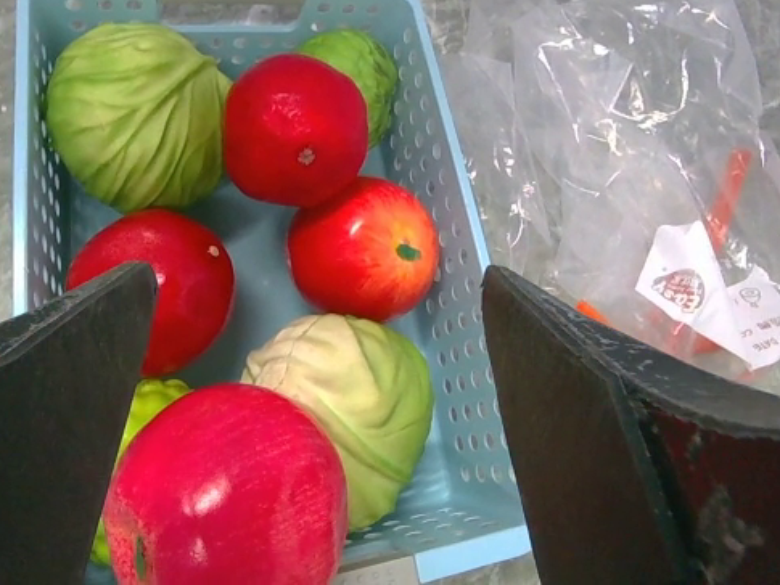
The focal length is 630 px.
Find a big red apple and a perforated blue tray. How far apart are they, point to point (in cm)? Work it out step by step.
Big red apple: at (365, 246), depth ≈ 30.0 cm
Perforated blue tray: at (459, 521), depth ≈ 28.9 cm
Difference in the image plane ≈ 13.4 cm
Depth difference = 30.0 - 28.9 = 1.1 cm
Total distance = sqrt(difference in the image plane^2 + depth difference^2) = sqrt(13.4^2 + 1.1^2) = 13.4 cm
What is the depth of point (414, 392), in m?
0.275
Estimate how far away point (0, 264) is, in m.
0.327
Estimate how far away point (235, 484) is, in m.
0.186
